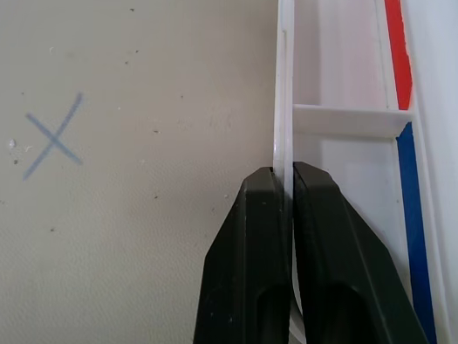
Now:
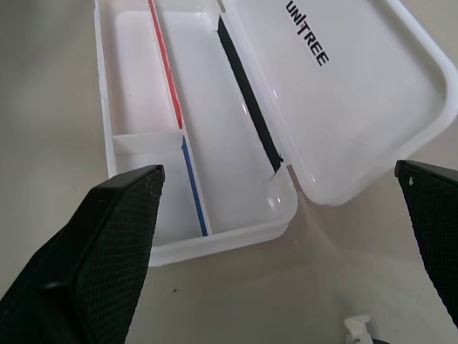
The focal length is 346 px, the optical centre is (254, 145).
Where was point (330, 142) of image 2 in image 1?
out of view
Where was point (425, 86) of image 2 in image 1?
out of view
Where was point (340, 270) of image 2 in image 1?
out of view
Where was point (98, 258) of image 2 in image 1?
on the gripper
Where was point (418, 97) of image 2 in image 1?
out of view
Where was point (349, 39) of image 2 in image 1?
out of view
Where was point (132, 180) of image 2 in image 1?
on the gripper
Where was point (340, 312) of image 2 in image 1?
out of view
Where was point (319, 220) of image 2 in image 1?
out of view
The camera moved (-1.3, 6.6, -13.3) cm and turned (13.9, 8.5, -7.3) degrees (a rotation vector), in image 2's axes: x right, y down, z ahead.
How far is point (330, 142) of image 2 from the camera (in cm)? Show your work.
In image 1: out of view, so can't triangulate
Estimated depth ≈ 17.0 cm
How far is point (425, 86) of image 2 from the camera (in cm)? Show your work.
In image 1: out of view, so can't triangulate
Estimated depth ≈ 13.3 cm
